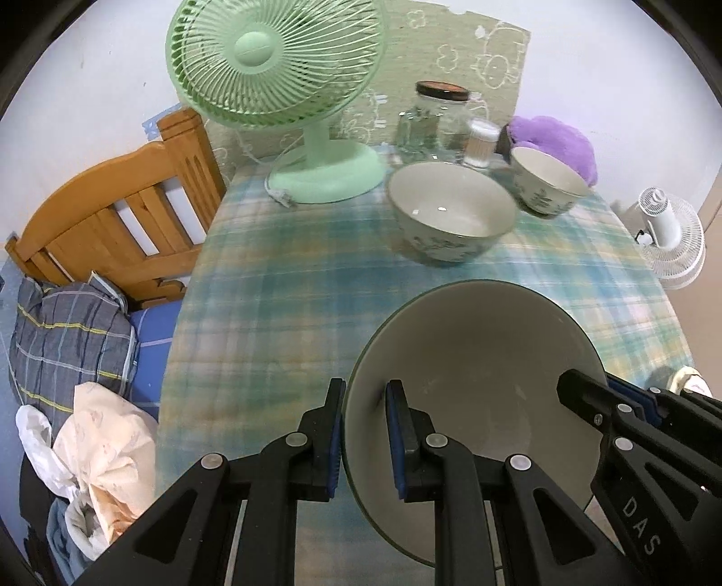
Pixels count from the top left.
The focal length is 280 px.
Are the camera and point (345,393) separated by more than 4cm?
Yep.

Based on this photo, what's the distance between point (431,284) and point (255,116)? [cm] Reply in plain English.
The straight-line distance between point (431,284) and point (255,116) is 24.1cm.

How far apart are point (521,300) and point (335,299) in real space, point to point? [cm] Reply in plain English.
As the crow flies, point (521,300) to point (335,299) is 16.5cm.

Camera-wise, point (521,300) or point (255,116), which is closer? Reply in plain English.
Comparing how far point (521,300) and point (255,116) are from the camera, the nearer is point (521,300).

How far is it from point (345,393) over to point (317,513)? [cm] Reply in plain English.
A string stretched from point (345,393) to point (317,513) would measure 12.7cm.

